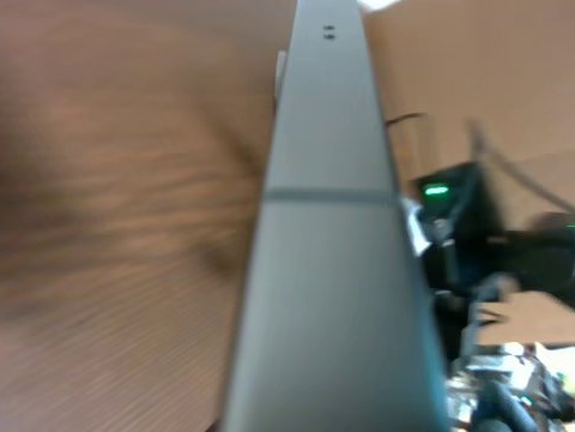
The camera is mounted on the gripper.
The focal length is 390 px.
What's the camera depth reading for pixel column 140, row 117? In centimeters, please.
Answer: From the viewpoint of this photo, pixel column 140, row 117 is 31 cm away.
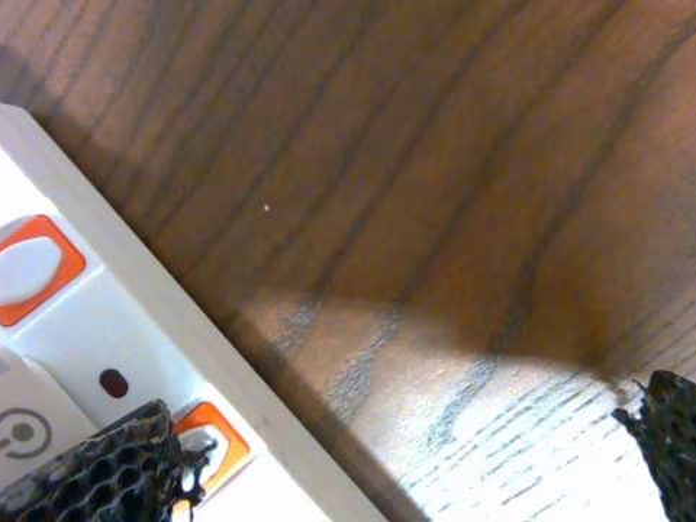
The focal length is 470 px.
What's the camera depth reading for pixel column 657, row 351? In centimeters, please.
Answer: From the viewpoint of this photo, pixel column 657, row 351 is 10 cm away.
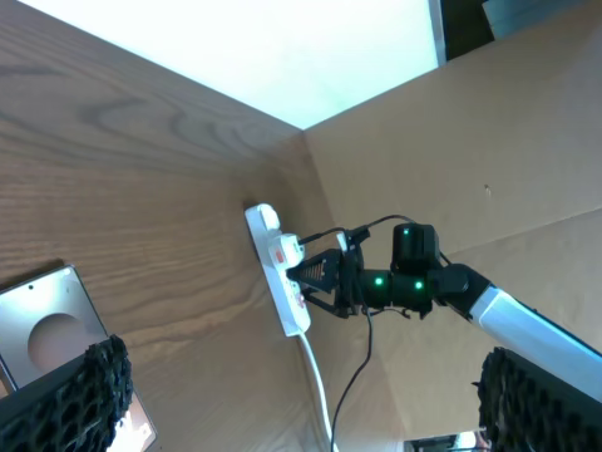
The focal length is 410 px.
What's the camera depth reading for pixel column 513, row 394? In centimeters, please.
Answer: From the viewpoint of this photo, pixel column 513, row 394 is 9 cm away.
